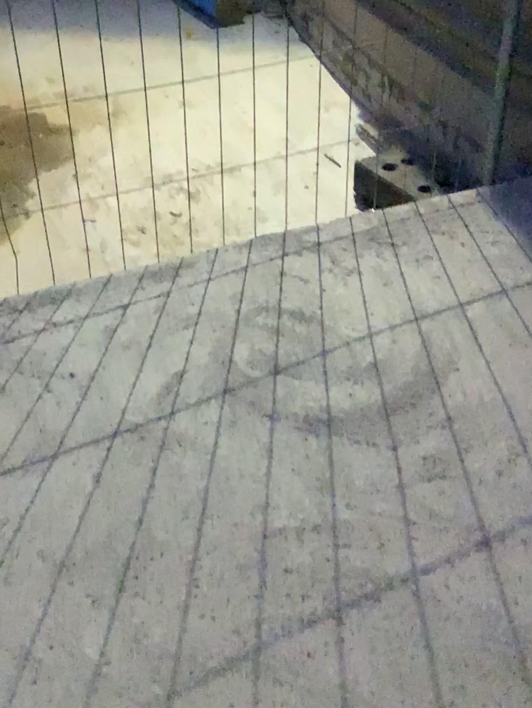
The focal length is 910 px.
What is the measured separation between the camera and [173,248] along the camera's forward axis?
3.08 meters

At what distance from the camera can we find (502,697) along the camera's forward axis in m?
1.49

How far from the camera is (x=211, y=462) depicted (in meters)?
1.91

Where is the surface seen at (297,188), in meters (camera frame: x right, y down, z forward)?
(0.12, -0.64, 3.50)

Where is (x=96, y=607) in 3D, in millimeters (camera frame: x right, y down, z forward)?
(-303, 451, 1632)

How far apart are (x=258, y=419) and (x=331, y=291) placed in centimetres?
53

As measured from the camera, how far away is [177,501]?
183 centimetres

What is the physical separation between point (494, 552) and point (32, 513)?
0.89 metres

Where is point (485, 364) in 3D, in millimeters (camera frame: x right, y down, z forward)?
(508, 23, 2147)

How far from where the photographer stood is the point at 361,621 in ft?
5.27

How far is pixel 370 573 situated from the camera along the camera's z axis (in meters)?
1.68

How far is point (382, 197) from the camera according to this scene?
3.37 m

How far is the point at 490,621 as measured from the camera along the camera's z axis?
1.60 meters

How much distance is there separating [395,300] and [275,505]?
2.52 ft

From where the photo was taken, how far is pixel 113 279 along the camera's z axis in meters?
2.53

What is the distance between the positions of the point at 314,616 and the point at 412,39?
266 cm
